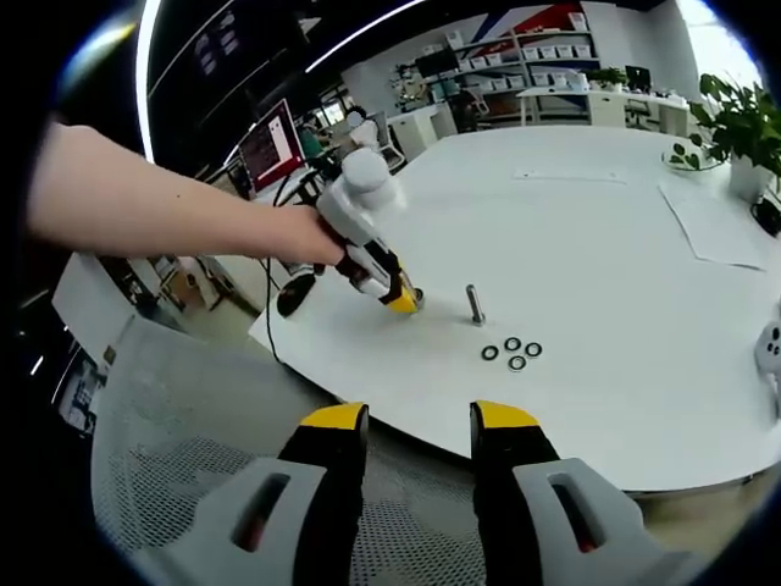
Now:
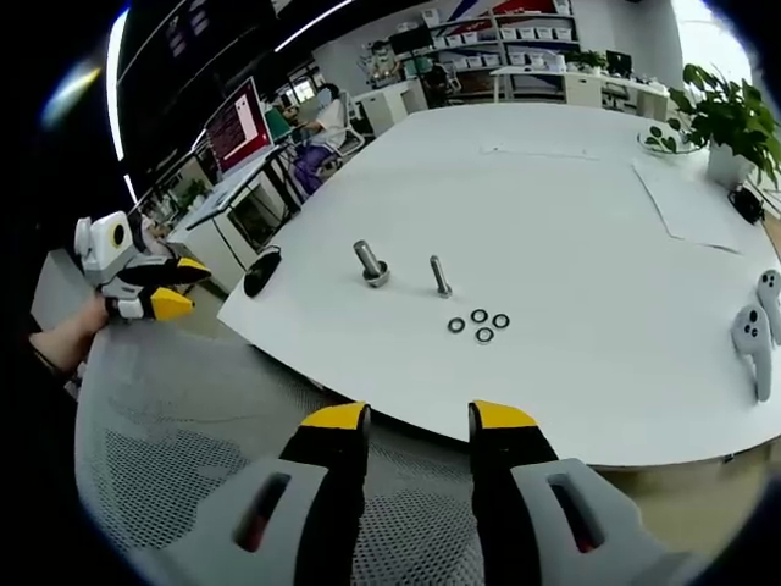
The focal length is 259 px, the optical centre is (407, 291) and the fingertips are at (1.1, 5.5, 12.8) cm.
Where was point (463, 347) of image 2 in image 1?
[495, 375]
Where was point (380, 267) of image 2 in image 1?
[415, 294]
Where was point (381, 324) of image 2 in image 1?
[415, 350]
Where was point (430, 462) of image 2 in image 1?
[445, 482]
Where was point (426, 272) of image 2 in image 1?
[462, 300]
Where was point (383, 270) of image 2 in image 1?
[419, 297]
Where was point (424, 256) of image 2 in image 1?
[460, 285]
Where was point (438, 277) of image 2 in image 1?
[474, 306]
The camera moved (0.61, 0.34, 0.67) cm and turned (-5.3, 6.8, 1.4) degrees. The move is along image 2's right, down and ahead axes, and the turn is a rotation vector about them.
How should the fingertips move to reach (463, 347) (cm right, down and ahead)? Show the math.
Match in image 1: (495, 375)
Lens distortion: small
Corrected for the turn = (495, 375) rotated by (5.3, -6.8, -1.4) degrees = (462, 345)
Shift in y = 345 - 347 = -2 px, too small to triangulate
Estimated depth ≈ 25.9 cm
Right of the camera ≈ 5.7 cm
Down from the camera ≈ 5.8 cm
Offset = (right, down, depth) - fingertips = (5.7, 5.8, 25.9) - (1.1, 5.5, 12.8) = (4.6, 0.3, 13.1) cm
Is that point where the fingertips would close? no
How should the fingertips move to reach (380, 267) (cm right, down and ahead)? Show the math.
Match in image 1: (415, 294)
Lens distortion: small
Corrected for the turn = (415, 294) rotated by (5.3, -6.8, -1.4) degrees = (384, 270)
Shift in x = 384 - 380 = 4 px, too small to triangulate
Estimated depth ≈ 34.5 cm
Right of the camera = (x - centre x) × depth / focal length = (380 - 407) × 34.5 / 259 = -3.6 cm
Down from the camera = (y - centre y) × depth / focal length = (267 - 291) × 34.5 / 259 = -3.2 cm
Offset = (right, down, depth) - fingertips = (-3.6, -3.2, 34.5) - (1.1, 5.5, 12.8) = (-4.7, -8.7, 21.7) cm
Is that point where the fingertips would close? no
